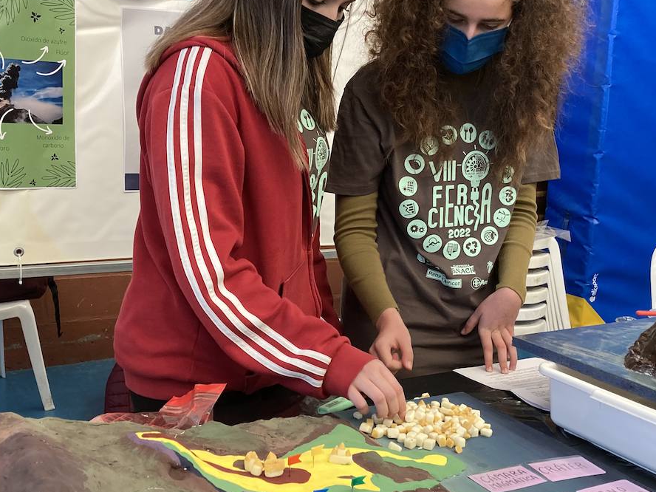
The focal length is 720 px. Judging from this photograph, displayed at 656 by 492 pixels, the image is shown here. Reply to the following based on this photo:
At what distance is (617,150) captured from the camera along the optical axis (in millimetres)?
3393

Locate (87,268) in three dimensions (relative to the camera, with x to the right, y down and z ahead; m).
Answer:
(-0.86, 0.08, 2.58)

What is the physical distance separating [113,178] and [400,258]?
1411mm

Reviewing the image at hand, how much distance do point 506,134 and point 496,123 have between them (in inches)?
1.4

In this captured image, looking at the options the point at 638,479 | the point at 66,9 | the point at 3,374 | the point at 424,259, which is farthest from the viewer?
the point at 3,374

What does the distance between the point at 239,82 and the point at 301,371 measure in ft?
1.54

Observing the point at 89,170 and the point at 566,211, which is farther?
the point at 566,211

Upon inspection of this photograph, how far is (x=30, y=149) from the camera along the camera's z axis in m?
2.45

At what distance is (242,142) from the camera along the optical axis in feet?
3.85

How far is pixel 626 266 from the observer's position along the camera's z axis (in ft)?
11.6

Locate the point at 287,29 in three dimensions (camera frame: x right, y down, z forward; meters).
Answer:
(-0.06, -0.35, 1.18)

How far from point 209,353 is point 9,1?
168 centimetres

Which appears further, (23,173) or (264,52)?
(23,173)

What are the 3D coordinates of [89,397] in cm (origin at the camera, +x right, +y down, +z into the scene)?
(-101, 65, 304)

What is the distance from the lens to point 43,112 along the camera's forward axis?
2464 millimetres

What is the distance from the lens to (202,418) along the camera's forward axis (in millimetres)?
1037

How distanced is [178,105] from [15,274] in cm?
166

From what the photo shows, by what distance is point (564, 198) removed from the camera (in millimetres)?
3599

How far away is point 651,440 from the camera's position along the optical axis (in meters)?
1.02

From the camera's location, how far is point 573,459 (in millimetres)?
1048

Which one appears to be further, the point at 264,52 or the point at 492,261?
the point at 492,261

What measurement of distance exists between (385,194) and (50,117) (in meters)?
1.41

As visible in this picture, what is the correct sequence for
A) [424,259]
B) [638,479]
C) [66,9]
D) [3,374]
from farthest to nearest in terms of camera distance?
[3,374] > [66,9] > [424,259] > [638,479]
